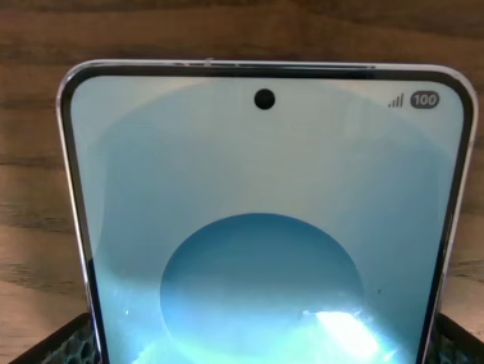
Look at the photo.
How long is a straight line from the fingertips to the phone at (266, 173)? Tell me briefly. The phone lies roughly 0.044 m from the fingertips.
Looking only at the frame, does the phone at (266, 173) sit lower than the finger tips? No.
